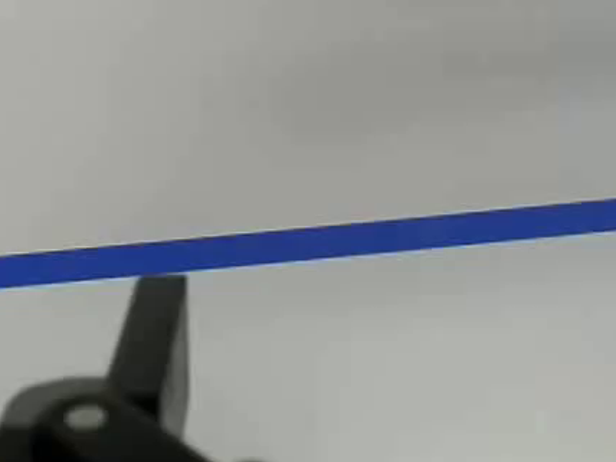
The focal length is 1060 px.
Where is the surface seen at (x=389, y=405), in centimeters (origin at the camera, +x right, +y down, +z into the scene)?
(5.4, 11.7, 71.6)

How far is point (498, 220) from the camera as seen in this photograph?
64.2 centimetres

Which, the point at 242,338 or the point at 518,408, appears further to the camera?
the point at 518,408

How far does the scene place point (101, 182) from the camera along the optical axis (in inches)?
23.55

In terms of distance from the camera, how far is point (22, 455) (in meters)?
0.115

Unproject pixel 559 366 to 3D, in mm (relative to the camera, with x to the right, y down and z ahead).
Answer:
(166, 89, 711)

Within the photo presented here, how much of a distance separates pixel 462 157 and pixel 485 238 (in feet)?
0.196

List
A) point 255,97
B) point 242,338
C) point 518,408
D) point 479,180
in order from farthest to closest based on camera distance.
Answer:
point 518,408 → point 242,338 → point 479,180 → point 255,97

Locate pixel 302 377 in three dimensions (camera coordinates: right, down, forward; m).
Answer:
(-0.004, 0.096, 0.696)

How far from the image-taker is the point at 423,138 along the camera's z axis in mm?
605

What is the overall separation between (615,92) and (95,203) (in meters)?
0.303

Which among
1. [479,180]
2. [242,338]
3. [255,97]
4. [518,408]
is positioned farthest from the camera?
[518,408]

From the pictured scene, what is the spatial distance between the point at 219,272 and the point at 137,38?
160 millimetres

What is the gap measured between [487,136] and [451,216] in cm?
5.7

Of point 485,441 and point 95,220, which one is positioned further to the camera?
point 485,441

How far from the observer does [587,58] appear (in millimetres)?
589

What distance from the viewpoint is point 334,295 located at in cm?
66.1

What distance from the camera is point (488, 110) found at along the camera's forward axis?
0.601 meters

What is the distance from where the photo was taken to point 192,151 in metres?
0.594

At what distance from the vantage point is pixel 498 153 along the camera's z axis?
2.023ft

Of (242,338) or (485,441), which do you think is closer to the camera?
(242,338)

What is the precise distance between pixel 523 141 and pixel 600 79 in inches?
2.15

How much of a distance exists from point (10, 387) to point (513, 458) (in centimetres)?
34.9
